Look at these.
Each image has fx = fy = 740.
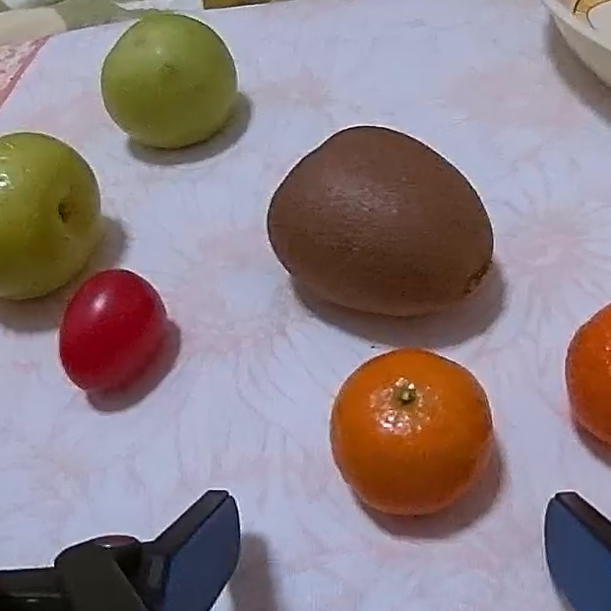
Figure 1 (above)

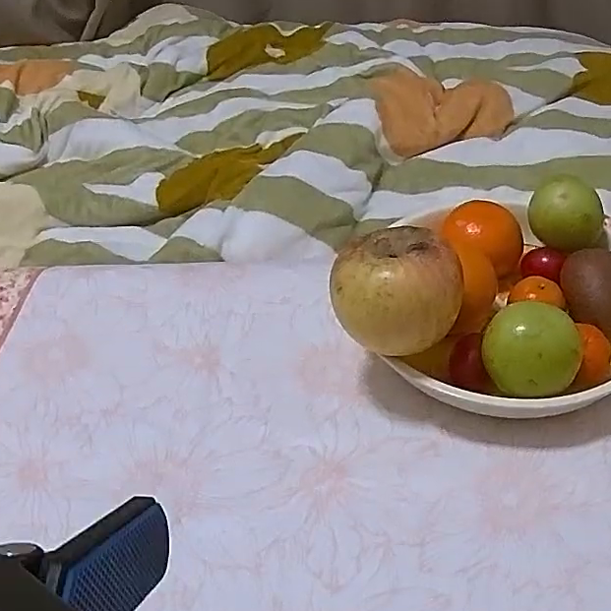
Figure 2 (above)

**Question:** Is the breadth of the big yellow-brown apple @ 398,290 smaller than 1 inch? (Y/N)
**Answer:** N

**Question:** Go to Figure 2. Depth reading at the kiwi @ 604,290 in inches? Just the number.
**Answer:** 17

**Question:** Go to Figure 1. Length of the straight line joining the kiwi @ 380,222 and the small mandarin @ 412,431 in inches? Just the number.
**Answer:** 2

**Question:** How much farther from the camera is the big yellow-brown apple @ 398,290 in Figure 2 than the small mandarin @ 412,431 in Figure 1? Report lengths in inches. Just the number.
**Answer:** 9

